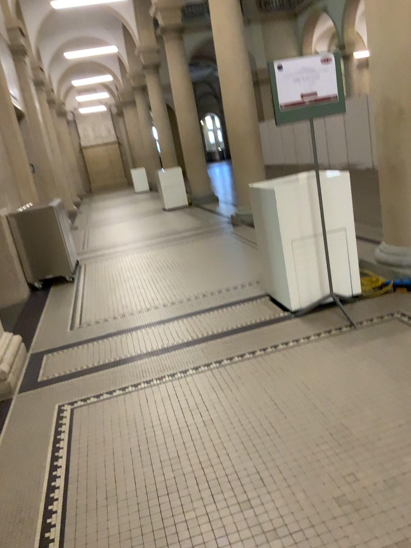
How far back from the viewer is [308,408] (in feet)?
7.66

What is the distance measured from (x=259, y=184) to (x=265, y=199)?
0.12 meters

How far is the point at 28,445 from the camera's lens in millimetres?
2482

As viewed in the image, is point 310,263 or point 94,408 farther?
point 310,263

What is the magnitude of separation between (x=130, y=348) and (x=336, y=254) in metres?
1.75

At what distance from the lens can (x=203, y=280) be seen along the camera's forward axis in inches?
188

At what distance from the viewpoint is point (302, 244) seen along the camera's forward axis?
11.5ft

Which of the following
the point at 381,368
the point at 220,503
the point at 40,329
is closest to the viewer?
the point at 220,503

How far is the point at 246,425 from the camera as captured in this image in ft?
7.54

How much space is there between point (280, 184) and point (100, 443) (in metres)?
2.13

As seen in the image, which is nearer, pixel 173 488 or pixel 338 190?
pixel 173 488

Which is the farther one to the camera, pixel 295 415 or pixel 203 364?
pixel 203 364

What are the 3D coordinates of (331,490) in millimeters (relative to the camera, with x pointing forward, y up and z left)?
(1801, -857, -494)

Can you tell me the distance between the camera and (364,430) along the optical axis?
2.10 meters

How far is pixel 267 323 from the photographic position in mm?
3471

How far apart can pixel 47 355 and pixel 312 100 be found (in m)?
2.72

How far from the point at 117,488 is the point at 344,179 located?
2641mm

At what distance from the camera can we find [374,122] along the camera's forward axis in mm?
3742

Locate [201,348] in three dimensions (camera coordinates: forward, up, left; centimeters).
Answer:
(327, -55, 4)

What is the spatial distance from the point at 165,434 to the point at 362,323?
1.60m

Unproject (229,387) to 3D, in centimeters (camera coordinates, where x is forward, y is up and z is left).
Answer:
(268, -67, -13)

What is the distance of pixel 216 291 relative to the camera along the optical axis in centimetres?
439

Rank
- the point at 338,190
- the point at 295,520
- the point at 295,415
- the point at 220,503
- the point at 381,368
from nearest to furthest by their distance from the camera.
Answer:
the point at 295,520 → the point at 220,503 → the point at 295,415 → the point at 381,368 → the point at 338,190
